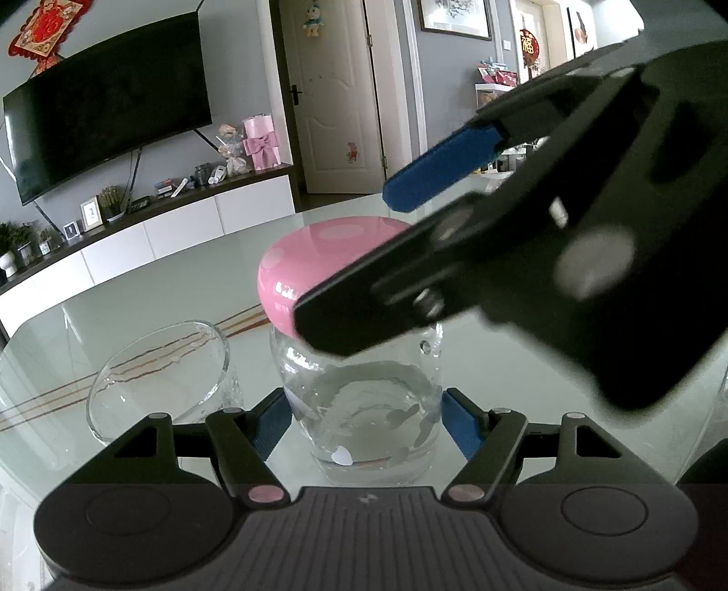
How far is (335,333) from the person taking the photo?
3.46 inches

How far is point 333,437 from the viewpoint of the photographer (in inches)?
4.91

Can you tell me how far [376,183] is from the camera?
7.794 feet

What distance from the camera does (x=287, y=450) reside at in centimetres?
18.4

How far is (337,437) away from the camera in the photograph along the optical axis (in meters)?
0.124

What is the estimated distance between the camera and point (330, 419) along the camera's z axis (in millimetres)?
120
